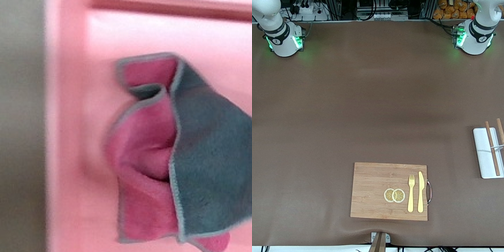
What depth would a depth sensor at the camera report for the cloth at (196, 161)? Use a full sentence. From the look of it, the cloth at (196, 161) is 34.0 centimetres from the camera.
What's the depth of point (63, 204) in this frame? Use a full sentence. Point (63, 204) lies at roughly 32.3 centimetres from the camera.
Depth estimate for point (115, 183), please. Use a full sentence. Seen from the camera, point (115, 183) lies at a depth of 39.7 centimetres.
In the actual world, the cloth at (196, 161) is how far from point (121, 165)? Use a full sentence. As the crow flies, the cloth at (196, 161) to point (121, 165) is 6.1 centimetres.
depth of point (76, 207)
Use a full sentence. The z-distance from the camera to point (76, 207) is 38.4 centimetres.
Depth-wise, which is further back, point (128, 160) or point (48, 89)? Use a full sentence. Of point (128, 160) and point (48, 89), the one with the larger depth is point (128, 160).
